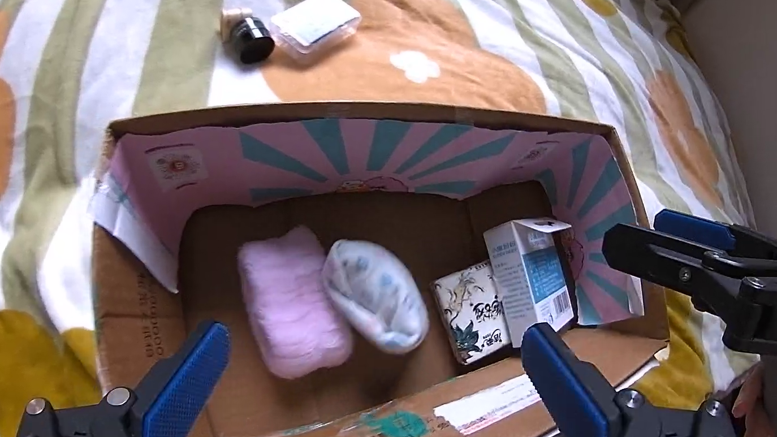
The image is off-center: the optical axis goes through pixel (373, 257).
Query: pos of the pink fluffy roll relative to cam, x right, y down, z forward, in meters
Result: -0.041, 0.055, 0.181
